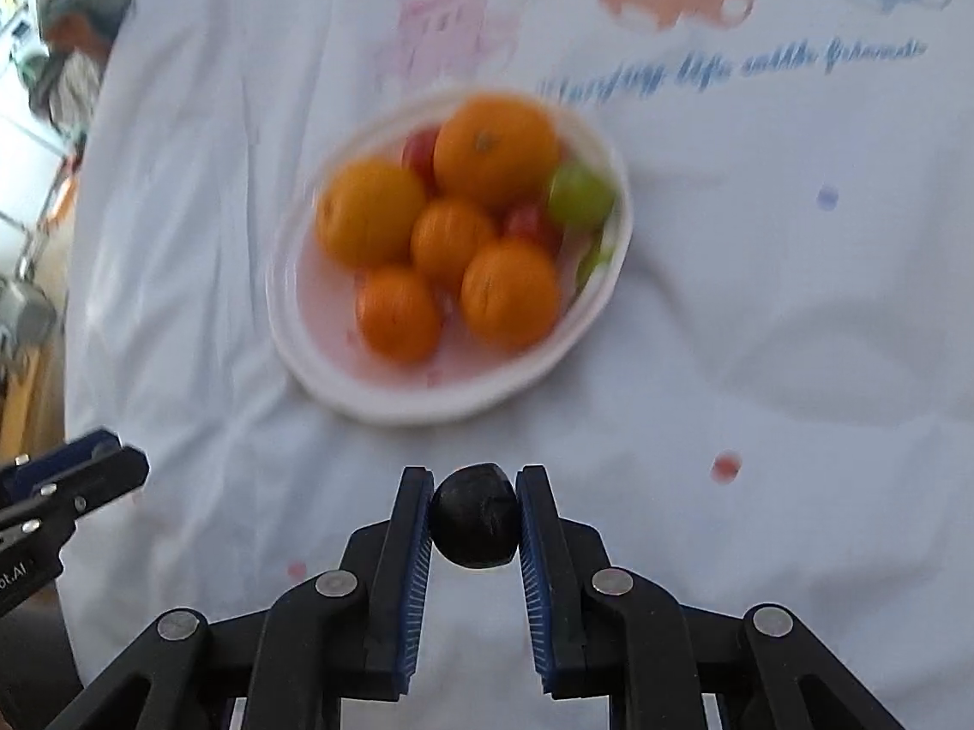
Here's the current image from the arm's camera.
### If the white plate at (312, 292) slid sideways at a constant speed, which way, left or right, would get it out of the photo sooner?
Left

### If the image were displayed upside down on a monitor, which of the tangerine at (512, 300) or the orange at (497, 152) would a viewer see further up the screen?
The tangerine

